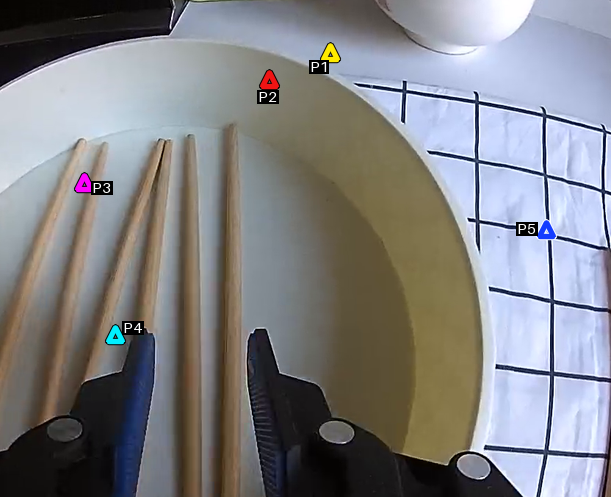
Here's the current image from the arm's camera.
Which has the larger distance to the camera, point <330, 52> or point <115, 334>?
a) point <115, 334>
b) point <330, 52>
b
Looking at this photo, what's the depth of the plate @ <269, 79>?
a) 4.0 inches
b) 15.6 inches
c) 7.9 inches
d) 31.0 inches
c
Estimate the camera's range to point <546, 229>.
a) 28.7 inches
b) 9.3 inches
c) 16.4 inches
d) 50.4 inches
b
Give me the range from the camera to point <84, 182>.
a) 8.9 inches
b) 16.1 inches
a
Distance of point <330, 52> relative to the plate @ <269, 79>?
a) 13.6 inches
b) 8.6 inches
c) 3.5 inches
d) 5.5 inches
d
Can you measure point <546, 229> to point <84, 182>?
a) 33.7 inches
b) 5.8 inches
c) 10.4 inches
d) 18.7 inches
c
